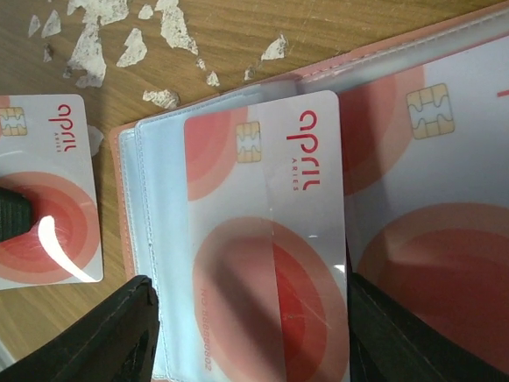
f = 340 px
Prompt: Would the gripper have to move left or right to meet the card located at (25, 142)?
1: left
2: right
Response: 1

Prompt: Suppose you drive the end effector forward by 13 cm. Would you still come up short of the card located at (25, 142)?
1: Yes
2: No
Response: 2

